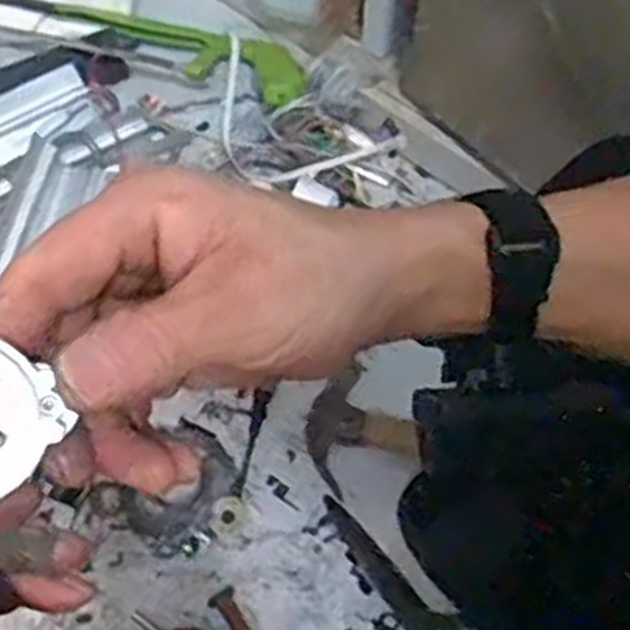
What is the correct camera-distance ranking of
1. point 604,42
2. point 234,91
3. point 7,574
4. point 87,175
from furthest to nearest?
point 234,91
point 87,175
point 604,42
point 7,574

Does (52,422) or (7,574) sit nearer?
(52,422)

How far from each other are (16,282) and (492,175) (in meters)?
0.742

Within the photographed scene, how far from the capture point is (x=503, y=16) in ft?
2.563

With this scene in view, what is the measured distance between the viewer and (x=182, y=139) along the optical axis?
3.391 ft

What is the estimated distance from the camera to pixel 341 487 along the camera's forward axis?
2.972 ft

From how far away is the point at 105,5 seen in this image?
1.061m

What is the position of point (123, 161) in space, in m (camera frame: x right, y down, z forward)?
(-0.186, -0.150, 0.984)

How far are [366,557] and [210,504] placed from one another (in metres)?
0.148

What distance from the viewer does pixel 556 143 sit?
846mm

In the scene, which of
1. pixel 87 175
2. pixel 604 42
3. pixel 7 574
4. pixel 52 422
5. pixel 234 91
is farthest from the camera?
pixel 234 91

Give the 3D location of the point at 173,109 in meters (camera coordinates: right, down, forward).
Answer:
(-0.149, -0.216, 1.063)

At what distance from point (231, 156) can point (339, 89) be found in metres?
0.133

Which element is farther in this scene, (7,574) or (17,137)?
(17,137)

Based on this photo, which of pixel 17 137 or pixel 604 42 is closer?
pixel 604 42

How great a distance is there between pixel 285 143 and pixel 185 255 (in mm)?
753

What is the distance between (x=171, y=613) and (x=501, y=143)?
1.701ft

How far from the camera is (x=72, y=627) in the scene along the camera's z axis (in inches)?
34.05

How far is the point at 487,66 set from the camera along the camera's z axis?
84.6 cm

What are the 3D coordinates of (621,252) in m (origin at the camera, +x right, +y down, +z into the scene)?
(0.113, -0.023, 0.364)

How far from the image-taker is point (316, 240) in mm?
301

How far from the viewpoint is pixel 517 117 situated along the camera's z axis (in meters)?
0.867

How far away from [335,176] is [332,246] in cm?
71.4
